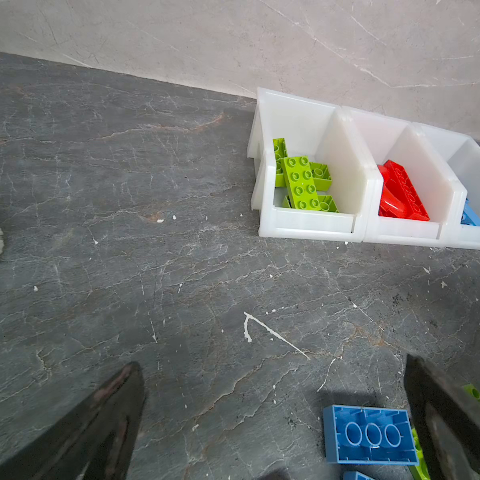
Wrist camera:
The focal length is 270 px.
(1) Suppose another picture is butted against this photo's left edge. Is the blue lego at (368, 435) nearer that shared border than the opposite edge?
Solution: No
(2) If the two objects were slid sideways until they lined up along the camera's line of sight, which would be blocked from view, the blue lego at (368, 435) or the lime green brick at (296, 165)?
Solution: The lime green brick
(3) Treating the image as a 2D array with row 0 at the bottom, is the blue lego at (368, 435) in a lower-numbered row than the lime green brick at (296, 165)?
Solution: Yes
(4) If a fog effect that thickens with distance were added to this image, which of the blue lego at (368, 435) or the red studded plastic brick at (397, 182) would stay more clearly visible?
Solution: The blue lego
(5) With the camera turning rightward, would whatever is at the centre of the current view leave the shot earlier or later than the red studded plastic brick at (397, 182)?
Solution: Earlier
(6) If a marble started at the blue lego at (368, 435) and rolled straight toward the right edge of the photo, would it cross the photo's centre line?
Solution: No
